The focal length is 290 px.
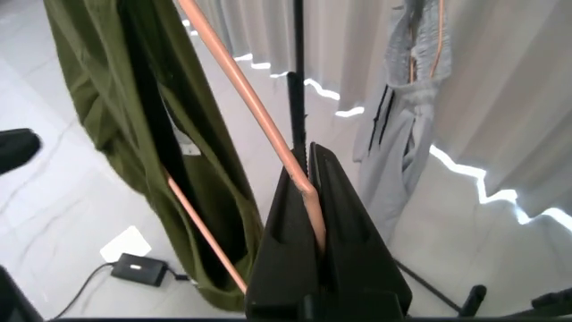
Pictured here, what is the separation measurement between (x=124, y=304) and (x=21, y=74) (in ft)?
6.444

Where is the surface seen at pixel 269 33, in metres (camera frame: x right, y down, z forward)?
(-0.074, -0.730, 1.672)

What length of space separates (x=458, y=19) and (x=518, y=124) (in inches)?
17.75

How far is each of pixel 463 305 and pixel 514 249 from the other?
347mm

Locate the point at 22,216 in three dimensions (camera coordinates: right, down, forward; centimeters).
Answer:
(-123.8, 27.6, 136.0)

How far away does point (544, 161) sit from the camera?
1.063 metres

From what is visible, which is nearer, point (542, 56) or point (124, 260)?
point (542, 56)

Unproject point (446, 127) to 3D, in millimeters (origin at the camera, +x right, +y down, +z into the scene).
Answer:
(740, -144, 1287)

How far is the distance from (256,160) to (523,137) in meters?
1.133

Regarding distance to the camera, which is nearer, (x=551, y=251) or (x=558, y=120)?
(x=558, y=120)

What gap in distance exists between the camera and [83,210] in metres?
1.367

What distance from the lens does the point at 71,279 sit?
1.168 meters

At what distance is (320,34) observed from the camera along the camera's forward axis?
59.36 inches

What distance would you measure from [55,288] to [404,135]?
1.427 metres

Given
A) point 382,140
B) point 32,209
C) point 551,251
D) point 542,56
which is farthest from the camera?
point 32,209

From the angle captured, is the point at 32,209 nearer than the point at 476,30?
No

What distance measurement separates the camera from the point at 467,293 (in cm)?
105.5

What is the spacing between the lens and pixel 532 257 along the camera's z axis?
1.122m

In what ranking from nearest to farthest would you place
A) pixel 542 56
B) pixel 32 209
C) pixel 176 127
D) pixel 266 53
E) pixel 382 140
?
pixel 176 127 → pixel 382 140 → pixel 542 56 → pixel 32 209 → pixel 266 53

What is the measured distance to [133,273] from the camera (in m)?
1.144

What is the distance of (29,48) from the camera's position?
7.415 feet

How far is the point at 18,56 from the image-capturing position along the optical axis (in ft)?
7.192

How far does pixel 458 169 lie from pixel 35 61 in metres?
2.920
